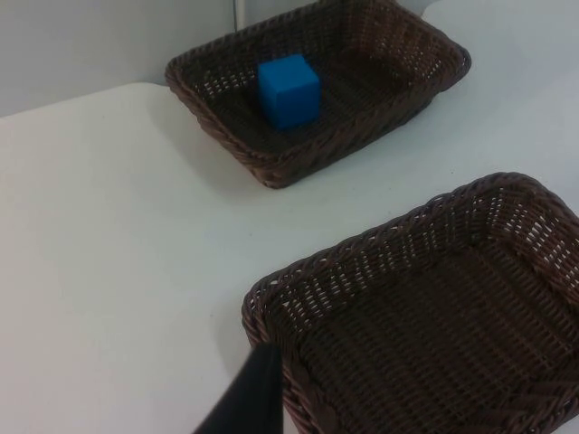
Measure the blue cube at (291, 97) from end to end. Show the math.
Physical size ≈ 6.9 cm
Edges: (281, 59), (298, 124)
Apparent size = √((298 − 281)² + (124 − 59)²) = 67 px
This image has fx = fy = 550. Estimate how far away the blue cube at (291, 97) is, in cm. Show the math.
Depth = focal length × physical size ÷ apparent size = 550 × 6.9 ÷ 67 = 56.6 cm
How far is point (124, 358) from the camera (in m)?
0.45
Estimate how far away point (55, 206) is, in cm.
54.7
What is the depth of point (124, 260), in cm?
51.1
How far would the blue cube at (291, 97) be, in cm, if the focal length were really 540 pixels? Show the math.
Depth = focal length × physical size ÷ apparent size = 540 × 6.9 ÷ 67 = 55.6 cm
